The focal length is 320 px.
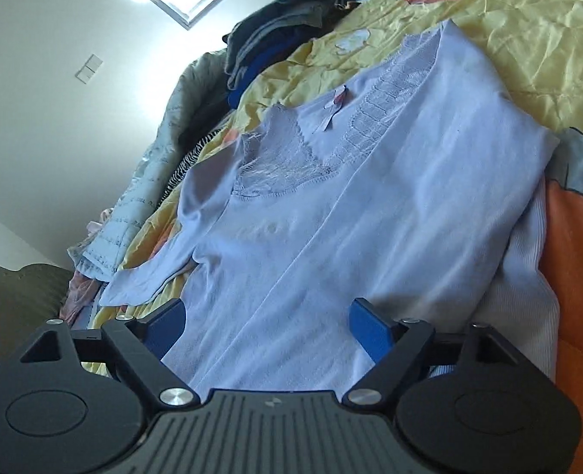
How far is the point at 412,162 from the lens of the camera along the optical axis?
17.7cm

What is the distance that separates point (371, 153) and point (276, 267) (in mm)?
100

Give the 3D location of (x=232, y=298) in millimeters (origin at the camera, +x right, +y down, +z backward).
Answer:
(-44, 46, -234)

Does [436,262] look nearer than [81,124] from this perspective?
Yes

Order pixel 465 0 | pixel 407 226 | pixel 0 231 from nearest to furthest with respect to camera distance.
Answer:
pixel 407 226, pixel 465 0, pixel 0 231

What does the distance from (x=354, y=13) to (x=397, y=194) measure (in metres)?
0.51

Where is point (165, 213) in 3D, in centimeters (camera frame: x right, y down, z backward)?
(-23.4, -4.3, -56.5)

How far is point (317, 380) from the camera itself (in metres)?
0.14

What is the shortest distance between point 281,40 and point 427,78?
41.5cm

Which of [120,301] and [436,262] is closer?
[436,262]

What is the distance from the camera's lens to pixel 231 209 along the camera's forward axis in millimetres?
313

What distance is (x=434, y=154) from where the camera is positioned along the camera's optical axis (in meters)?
0.16

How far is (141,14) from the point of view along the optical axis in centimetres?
145.0

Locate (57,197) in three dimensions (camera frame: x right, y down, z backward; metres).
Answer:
(-1.491, -0.246, -1.646)

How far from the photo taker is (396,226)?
0.525ft

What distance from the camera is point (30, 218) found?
1.60 m

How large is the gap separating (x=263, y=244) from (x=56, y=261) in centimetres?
221.8

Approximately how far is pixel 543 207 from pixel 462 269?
0.04 m

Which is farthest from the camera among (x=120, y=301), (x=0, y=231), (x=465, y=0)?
(x=0, y=231)

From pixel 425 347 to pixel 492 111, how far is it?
12.7 cm

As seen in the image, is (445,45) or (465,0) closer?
(445,45)

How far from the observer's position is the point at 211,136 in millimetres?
794

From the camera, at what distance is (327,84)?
0.34m
